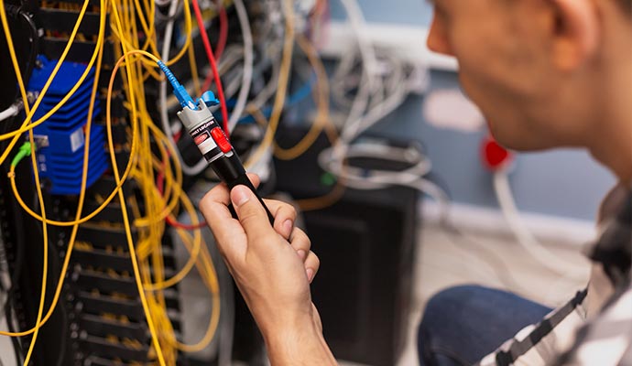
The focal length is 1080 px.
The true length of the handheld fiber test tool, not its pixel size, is 0.176 meters.
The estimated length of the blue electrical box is 0.130 meters.
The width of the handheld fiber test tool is 0.026 meters.
